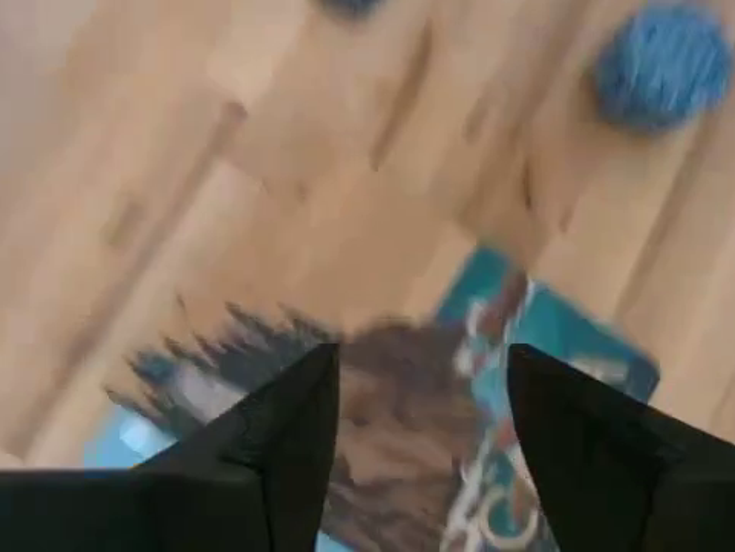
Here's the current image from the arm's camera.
What's the camera's distance to pixel <397, 207>?
A: 124 millimeters B: 59 millimeters C: 259 millimeters D: 28 millimeters
Answer:
C
Which is the closer of the two, pixel <71, 341> or pixel <662, 155>?
A: pixel <662, 155> B: pixel <71, 341>
Answer:
B
please estimate depth for pixel <259, 129>
A: 96 millimeters B: 256 millimeters C: 417 millimeters D: 157 millimeters
Answer:
B
dist pixel <369, 295> to pixel <259, 129>?
A: 143 millimeters B: 102 millimeters
Answer:
B
